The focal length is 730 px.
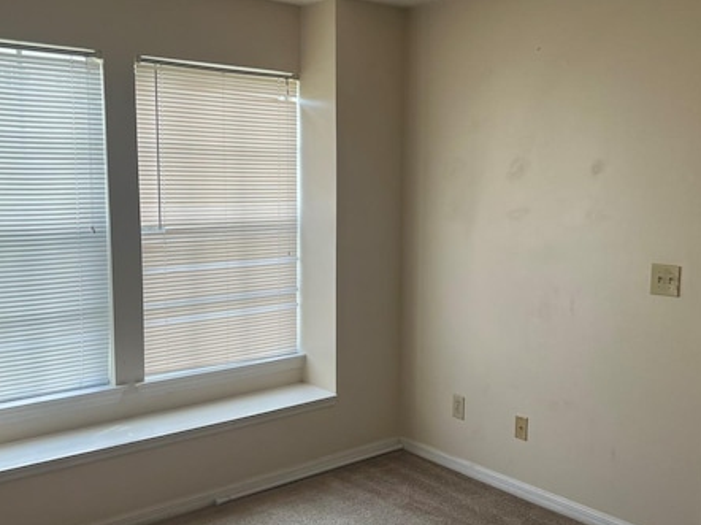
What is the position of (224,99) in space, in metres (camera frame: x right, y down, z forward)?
(-0.63, -0.82, 3.70)

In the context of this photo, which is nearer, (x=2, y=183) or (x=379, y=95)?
(x=2, y=183)

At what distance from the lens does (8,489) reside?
2910 millimetres

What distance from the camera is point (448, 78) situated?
3728 millimetres

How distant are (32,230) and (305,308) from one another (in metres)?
1.46

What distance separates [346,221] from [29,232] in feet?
4.91

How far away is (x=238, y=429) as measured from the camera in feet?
11.6

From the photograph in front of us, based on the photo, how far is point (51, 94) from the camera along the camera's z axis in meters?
3.18

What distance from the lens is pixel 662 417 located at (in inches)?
116

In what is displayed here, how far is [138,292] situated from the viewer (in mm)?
3450

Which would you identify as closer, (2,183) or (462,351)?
(2,183)

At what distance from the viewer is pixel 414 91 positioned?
3.92 metres

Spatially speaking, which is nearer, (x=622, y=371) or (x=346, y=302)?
(x=622, y=371)

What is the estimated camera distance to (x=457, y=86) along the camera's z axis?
3684mm

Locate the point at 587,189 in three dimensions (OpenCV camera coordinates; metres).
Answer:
(1.03, -0.32, 3.15)

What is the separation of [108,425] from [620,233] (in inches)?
95.6

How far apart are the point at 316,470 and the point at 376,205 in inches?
56.5

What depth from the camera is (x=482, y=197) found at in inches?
142

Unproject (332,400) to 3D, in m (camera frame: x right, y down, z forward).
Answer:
(-0.09, 0.73, 3.86)

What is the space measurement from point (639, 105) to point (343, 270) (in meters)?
1.65

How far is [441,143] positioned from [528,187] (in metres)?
0.60
